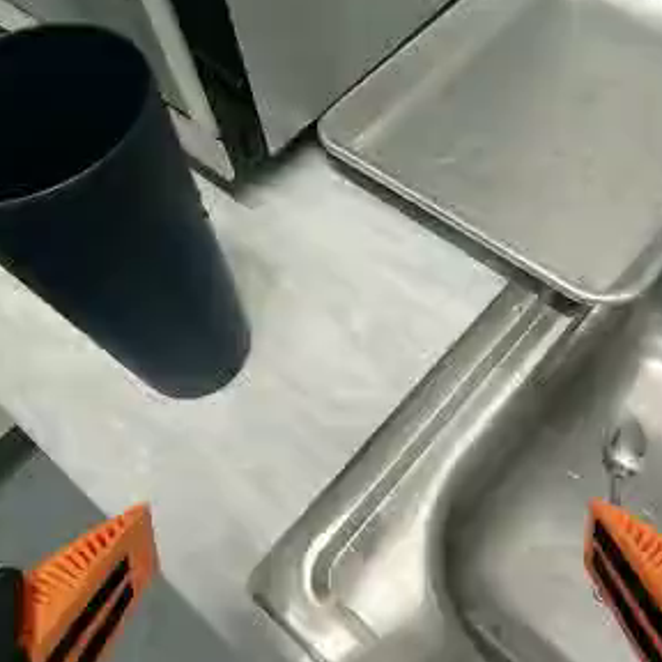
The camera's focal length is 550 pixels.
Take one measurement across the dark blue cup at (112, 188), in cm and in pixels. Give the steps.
Actual size ≈ 8.3 cm
Opposite edges: (29, 289), (170, 119)
Apparent size = √((170 - 29)² + (289 - 119)²) = 221 px
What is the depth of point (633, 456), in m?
0.496
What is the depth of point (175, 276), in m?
0.229
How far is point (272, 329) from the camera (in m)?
0.342
